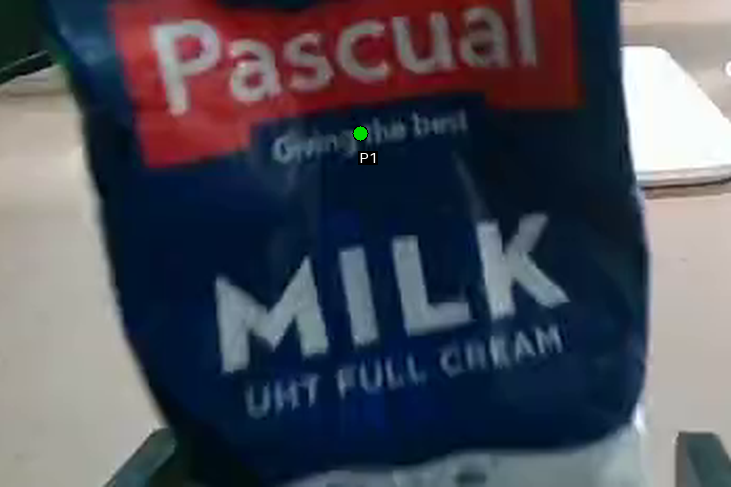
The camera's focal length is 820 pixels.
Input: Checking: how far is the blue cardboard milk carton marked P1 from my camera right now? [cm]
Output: 9.9
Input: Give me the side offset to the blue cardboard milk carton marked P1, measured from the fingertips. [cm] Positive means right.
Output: -0.7
